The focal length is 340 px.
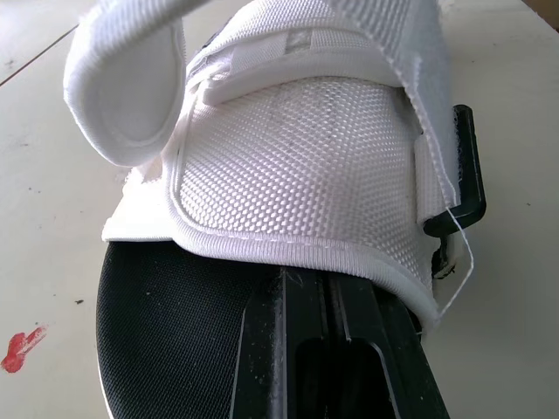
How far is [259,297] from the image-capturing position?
0.222ft

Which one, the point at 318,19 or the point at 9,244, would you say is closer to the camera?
the point at 318,19

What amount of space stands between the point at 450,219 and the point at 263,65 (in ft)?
0.197

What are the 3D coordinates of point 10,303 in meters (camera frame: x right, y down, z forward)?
(-0.088, 0.031, 0.110)

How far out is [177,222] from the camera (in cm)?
8.5

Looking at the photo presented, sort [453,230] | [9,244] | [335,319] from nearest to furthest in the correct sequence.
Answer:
[335,319]
[453,230]
[9,244]

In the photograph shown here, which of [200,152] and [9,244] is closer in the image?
[200,152]

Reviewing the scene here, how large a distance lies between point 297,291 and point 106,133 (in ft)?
0.199

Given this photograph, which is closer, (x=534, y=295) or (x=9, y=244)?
(x=534, y=295)

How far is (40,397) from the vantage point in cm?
8.8

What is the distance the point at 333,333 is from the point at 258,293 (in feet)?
0.057

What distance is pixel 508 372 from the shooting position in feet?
0.272

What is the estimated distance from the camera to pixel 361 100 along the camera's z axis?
85 mm

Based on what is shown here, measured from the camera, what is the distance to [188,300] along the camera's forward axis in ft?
0.323

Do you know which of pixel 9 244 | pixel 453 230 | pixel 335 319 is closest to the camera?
pixel 335 319

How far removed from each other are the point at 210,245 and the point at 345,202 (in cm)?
3.1

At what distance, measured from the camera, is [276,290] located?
0.067 meters

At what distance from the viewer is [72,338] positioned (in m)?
0.097

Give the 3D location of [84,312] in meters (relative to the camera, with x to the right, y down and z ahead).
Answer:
(-0.059, 0.031, 0.102)

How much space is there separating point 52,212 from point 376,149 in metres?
0.129

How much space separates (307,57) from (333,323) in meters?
0.065

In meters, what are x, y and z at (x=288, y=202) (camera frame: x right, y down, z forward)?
(0.002, -0.002, 0.072)

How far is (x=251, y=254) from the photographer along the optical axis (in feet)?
0.233
